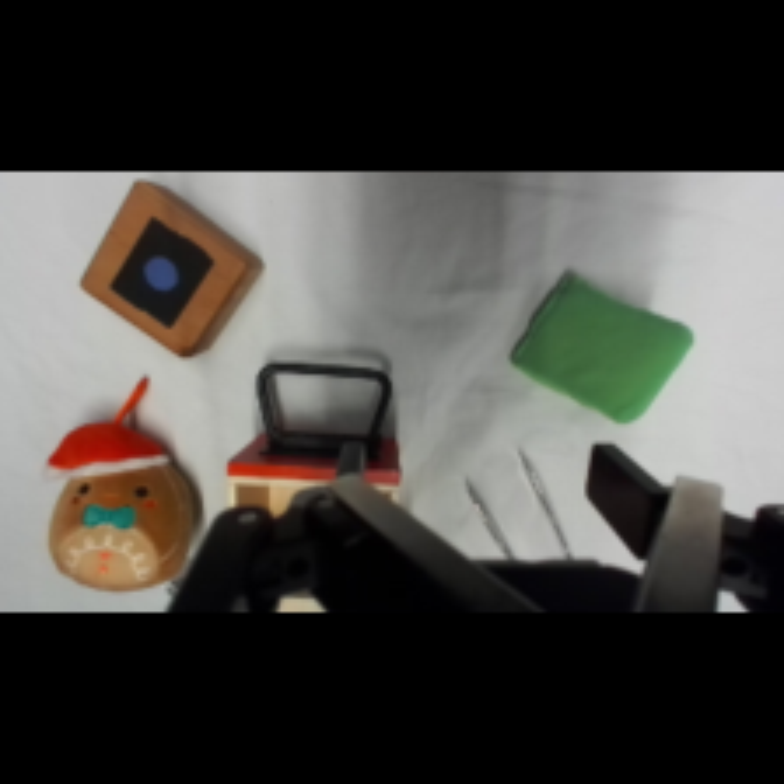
Let's figure out how wide the green block @ <614, 358> is.
a) 12.5 cm
b) 2.6 cm
c) 7.4 cm
d) 4.4 cm
c
Give me a length estimate for the green block @ <614, 358>.
a) 15.1 cm
b) 4.9 cm
c) 10.4 cm
d) 7.1 cm
c
